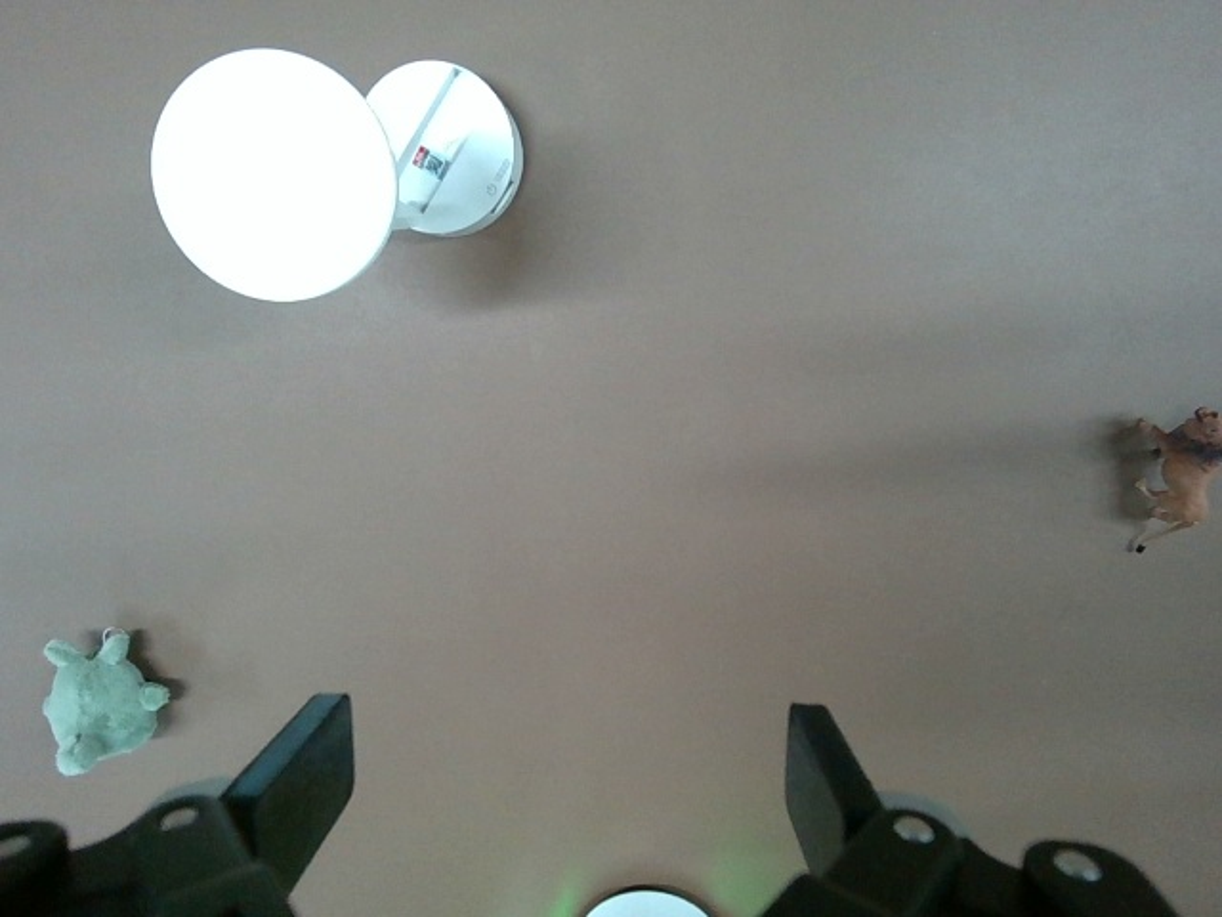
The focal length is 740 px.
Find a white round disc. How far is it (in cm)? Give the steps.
Pixel: (273, 163)
Edges: (169, 227), (377, 122)
Size in pixels = √((377 - 169)² + (227 - 122)²) = 233 px
Real size ≈ 11.2 cm
Depth = focal length × real size / size in pixels = 740 × 11.2 / 233 = 35.6 cm
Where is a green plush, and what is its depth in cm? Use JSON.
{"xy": [100, 707], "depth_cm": 64.0}
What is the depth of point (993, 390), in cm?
58.7
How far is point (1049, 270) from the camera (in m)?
0.56
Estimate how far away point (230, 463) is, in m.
0.63
